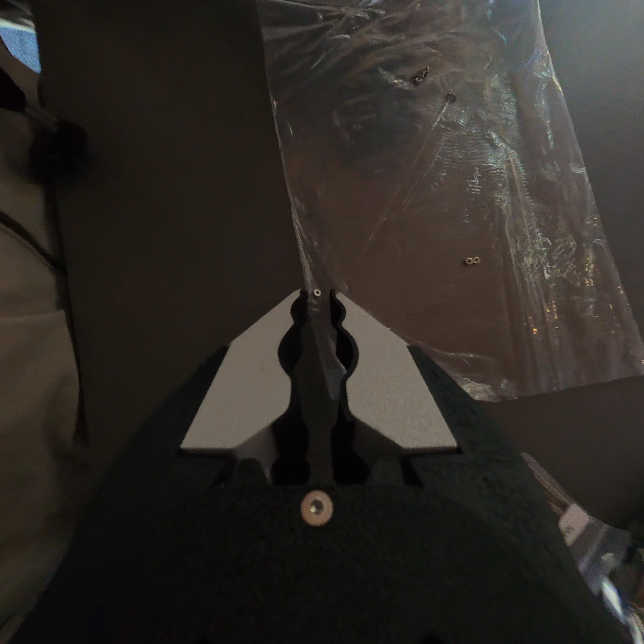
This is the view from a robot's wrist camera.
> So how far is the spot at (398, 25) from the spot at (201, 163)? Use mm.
164 mm
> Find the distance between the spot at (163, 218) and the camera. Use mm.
168 mm
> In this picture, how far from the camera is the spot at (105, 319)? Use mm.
160 mm
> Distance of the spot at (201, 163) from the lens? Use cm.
17.3 cm
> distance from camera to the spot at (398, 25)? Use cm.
18.3 cm
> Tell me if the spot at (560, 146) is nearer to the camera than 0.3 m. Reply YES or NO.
YES
